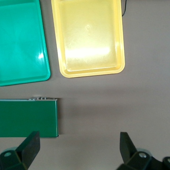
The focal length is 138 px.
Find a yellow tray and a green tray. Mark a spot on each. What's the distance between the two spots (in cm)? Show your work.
Yellow tray: at (89, 39), depth ≈ 56.2 cm
Green tray: at (11, 42), depth ≈ 56.2 cm
Gap in the image plane ≈ 32.1 cm
Depth gap = 56.2 − 56.2 = 0.0 cm
Straight-line distance = √(gap in the image plane² + depth gap²) = √(32.1² + 0.0²) = 32.1 cm
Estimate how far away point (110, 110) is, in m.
0.60
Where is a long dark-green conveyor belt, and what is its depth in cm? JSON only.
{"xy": [15, 118], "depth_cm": 53.5}
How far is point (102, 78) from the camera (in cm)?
58.3
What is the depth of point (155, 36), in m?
0.56
